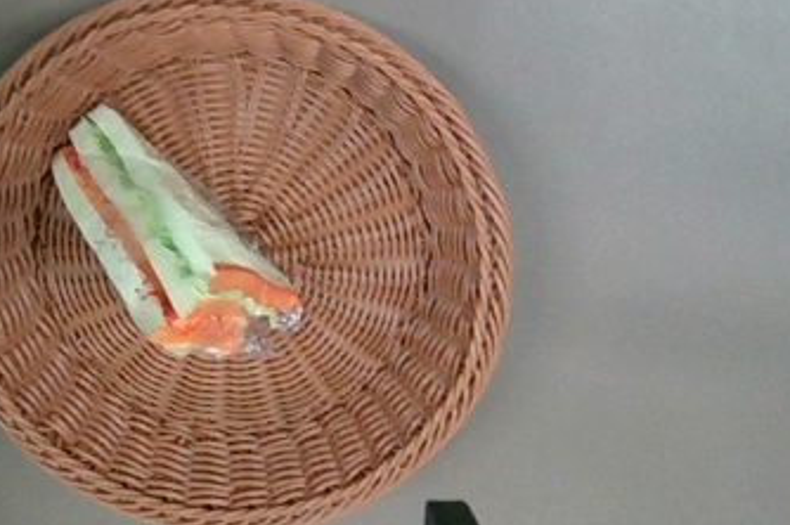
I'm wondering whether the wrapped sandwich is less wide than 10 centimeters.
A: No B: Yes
B

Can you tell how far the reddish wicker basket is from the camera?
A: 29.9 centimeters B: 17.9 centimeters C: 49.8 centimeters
C

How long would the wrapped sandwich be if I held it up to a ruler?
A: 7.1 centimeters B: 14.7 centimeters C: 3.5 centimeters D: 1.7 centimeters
B

